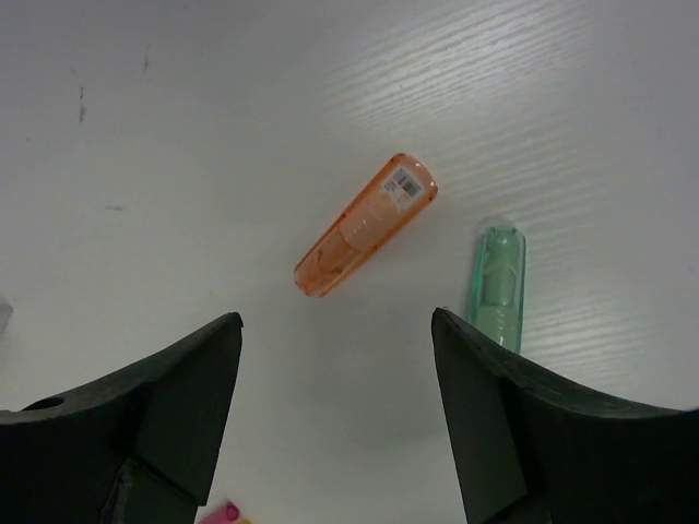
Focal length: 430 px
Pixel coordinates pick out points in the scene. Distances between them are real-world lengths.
Q: Distance of the spot at pixel (450, 474) relative to the spot at pixel (244, 300)? Roughly is fine.
A: 15 cm.
Q: Seen from the camera, which is farther off, the spot at pixel (450, 474) or the spot at pixel (193, 381)?
A: The spot at pixel (450, 474).
Q: What's the z-distance of the spot at pixel (35, 328) from the camera? Roughly is fine.
A: 26 cm.
Q: nearer the camera? the spot at pixel (492, 420) or the spot at pixel (218, 194)
A: The spot at pixel (492, 420).
Q: The spot at pixel (569, 46) to the spot at pixel (492, 420), how far? Roughly is fine.
A: 17 cm.
Q: Need depth of the spot at pixel (569, 46) from the camera. Roughly is fine.
A: 18 cm.
